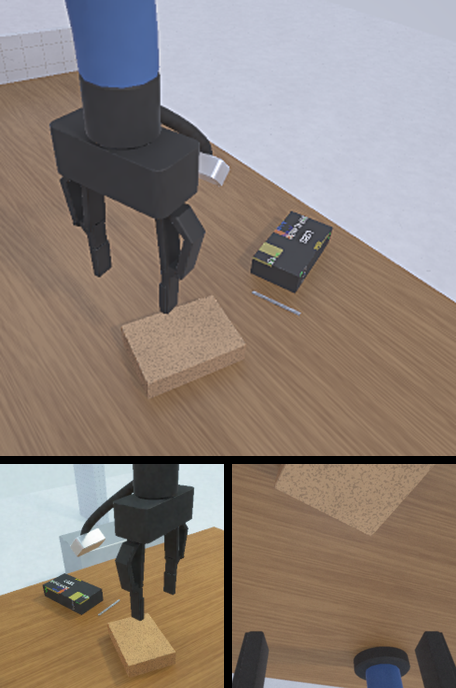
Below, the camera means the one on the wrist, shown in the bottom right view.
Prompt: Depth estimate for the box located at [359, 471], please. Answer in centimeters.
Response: 18.2 cm

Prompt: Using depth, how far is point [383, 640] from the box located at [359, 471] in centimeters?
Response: 28.6 cm

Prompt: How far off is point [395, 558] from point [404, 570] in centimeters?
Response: 2.2 cm

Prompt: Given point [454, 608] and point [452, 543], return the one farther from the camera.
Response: point [454, 608]

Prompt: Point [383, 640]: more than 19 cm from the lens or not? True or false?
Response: true

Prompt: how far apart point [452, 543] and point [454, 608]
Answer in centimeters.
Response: 11.4 cm

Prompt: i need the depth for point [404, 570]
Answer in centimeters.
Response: 29.8 cm

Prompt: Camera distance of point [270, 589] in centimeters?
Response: 30.9 cm

